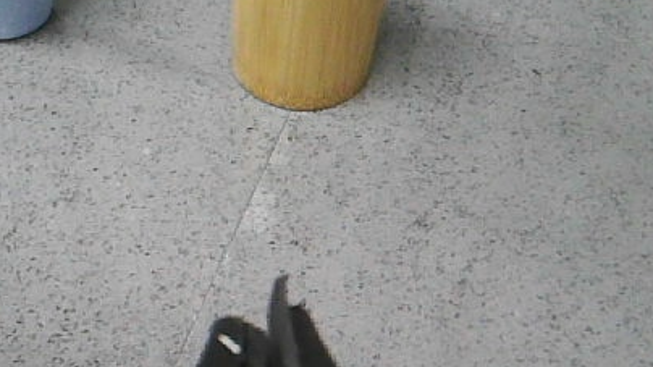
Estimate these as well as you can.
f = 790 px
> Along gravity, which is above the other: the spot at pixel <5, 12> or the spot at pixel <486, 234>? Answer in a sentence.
The spot at pixel <5, 12> is higher.
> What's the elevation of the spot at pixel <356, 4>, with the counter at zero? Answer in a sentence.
Its height is 7.1 centimetres.
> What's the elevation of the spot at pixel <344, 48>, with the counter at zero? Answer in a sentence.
Its height is 4.3 centimetres.
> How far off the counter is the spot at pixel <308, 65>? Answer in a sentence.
Its height is 3.7 centimetres.
